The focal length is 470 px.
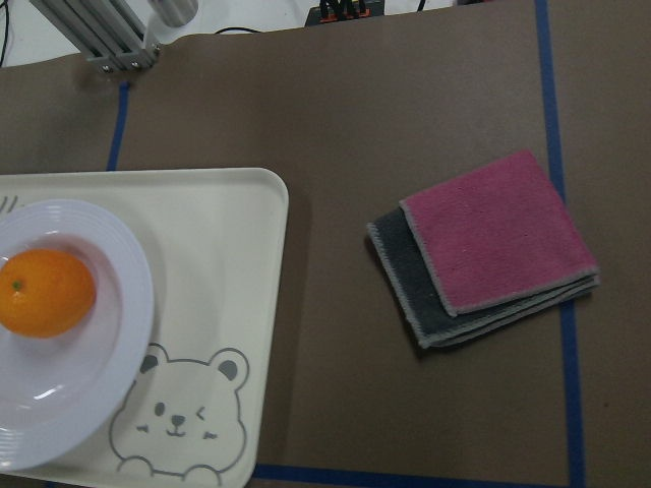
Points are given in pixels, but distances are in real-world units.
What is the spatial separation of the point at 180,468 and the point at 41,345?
16.2cm

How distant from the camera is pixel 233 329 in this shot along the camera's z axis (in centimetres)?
37.1

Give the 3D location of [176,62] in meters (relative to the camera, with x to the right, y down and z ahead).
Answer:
(-0.150, -0.180, 0.470)

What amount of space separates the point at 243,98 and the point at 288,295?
0.643 ft

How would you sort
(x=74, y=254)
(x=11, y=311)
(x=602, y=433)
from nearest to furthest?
(x=602, y=433) → (x=11, y=311) → (x=74, y=254)

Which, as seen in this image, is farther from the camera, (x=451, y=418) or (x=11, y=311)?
(x=11, y=311)

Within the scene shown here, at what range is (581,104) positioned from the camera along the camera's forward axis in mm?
370

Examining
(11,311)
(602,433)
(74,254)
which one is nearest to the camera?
(602,433)

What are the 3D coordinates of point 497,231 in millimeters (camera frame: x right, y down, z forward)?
(125, -8, 340)

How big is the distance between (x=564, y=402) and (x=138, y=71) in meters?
0.478

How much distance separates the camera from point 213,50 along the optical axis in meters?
0.465

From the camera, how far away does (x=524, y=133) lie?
373 millimetres

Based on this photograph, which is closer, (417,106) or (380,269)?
(380,269)

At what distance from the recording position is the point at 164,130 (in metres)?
0.449

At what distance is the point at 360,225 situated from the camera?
377 millimetres

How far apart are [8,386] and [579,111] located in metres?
0.517

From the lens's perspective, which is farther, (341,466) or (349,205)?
(349,205)

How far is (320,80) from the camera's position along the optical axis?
42.8 centimetres

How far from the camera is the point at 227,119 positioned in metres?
0.437

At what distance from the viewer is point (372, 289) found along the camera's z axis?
14.15 inches

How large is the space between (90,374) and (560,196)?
0.394m

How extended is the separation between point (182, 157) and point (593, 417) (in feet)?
1.273

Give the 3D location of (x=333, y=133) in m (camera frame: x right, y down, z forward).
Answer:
(0.006, -0.095, 0.409)
